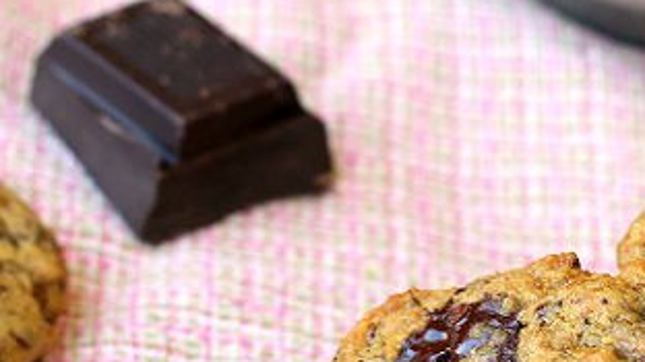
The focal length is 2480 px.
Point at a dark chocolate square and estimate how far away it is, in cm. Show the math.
Position in the image: (193, 178)
Edges: (42, 114), (325, 185)
Size in pixels = √((325 − 42)² + (185 − 114)²) = 292 px
Physical size ≈ 4.1 cm
Depth = focal length × physical size ÷ size in pixels = 2480 × 4.1 ÷ 292 = 34.8 cm
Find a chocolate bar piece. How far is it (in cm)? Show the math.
Position in the image: (176, 118)
Edges: (40, 56), (325, 185)
Size in pixels = √((325 − 40)² + (185 − 56)²) = 313 px
Physical size ≈ 4.4 cm
Depth = focal length × physical size ÷ size in pixels = 2480 × 4.4 ÷ 313 = 34.9 cm
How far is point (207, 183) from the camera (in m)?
0.34
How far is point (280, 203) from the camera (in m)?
0.35
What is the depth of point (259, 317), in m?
0.33
